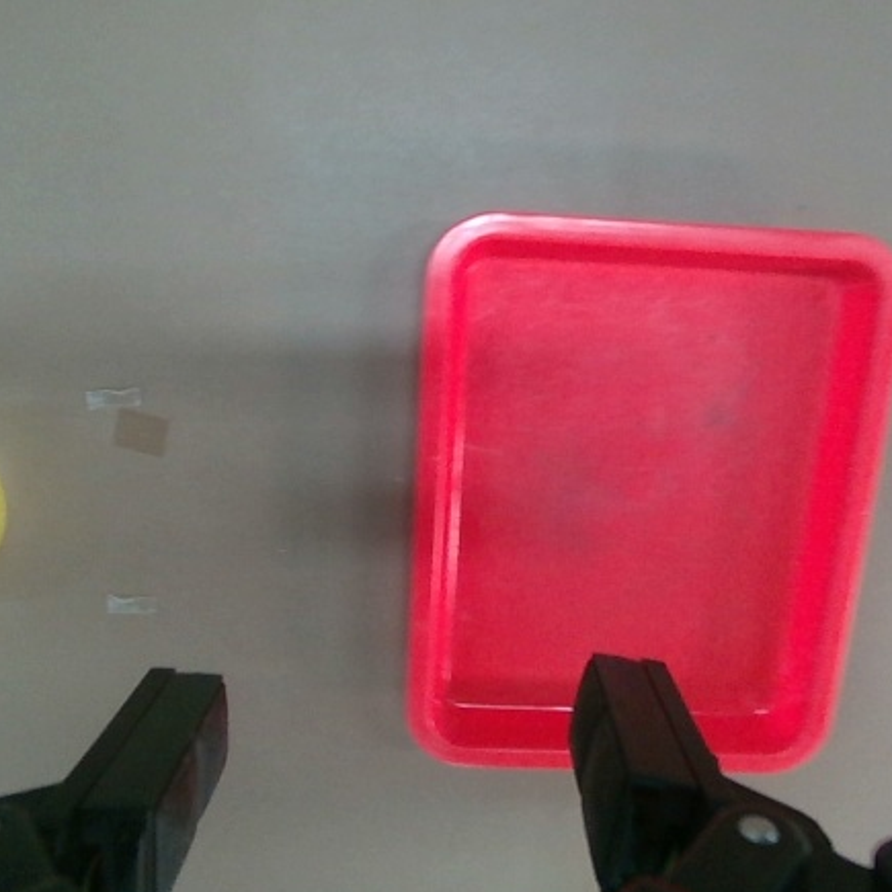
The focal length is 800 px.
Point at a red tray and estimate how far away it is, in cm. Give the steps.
Position in the image: (653, 402)
Endpoints: (420, 485), (870, 509)
Size in the image = √((870 - 420)² + (509 - 485)²) = 451 px
True size ≈ 26.2 cm
Depth = focal length × true size / size in the image = 800 × 26.2 / 451 = 46.5 cm
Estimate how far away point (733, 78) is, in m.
0.431
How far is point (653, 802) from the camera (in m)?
0.169
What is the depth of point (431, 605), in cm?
46.3
